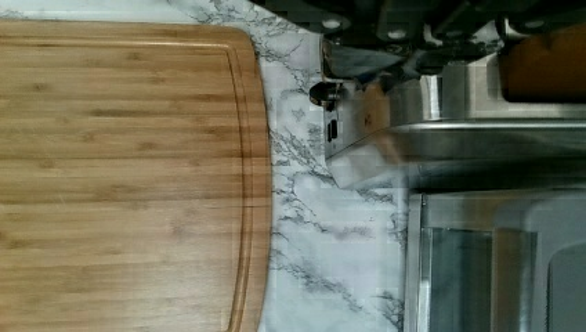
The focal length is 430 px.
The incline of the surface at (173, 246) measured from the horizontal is 1°.
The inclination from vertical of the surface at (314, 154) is 90°.
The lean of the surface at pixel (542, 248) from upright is 86°.
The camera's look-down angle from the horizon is 80°.
